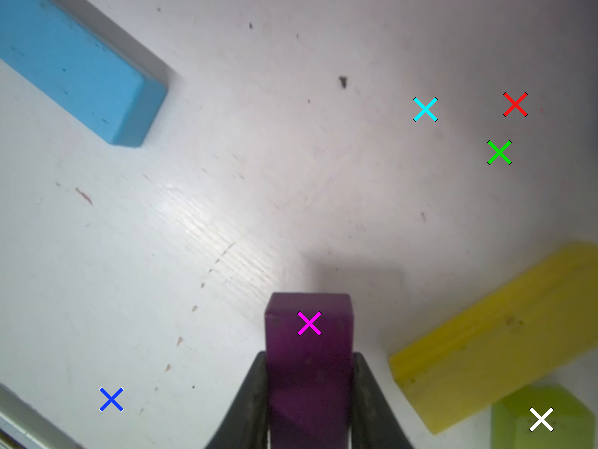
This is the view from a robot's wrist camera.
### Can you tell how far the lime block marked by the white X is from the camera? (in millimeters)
99mm

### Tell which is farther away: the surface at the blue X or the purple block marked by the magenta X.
the surface at the blue X

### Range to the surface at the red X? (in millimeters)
92mm

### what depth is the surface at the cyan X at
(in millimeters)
96mm

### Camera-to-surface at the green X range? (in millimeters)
95mm

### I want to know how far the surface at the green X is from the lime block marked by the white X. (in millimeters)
101mm

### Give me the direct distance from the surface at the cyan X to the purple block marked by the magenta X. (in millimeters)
86mm

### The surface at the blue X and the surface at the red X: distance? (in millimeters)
226mm

